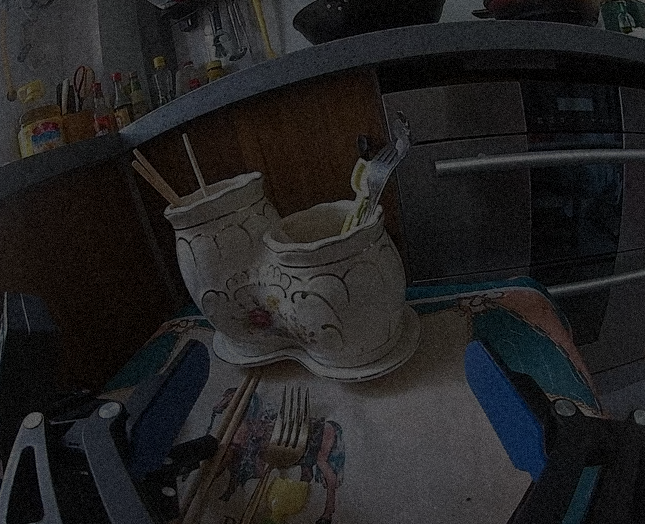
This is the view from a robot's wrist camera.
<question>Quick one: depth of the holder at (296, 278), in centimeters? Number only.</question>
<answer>18.6</answer>
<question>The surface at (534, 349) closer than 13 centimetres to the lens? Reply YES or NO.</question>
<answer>NO</answer>
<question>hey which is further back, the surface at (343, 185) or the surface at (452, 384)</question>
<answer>surface at (343, 185)</answer>
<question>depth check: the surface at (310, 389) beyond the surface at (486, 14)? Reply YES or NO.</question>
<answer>NO</answer>
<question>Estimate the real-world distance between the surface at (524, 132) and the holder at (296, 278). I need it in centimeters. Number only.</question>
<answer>38.3</answer>
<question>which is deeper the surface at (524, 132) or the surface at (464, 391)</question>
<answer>surface at (524, 132)</answer>
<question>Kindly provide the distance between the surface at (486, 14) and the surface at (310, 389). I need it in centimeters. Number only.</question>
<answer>92.1</answer>
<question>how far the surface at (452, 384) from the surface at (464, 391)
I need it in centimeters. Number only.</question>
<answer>1.2</answer>
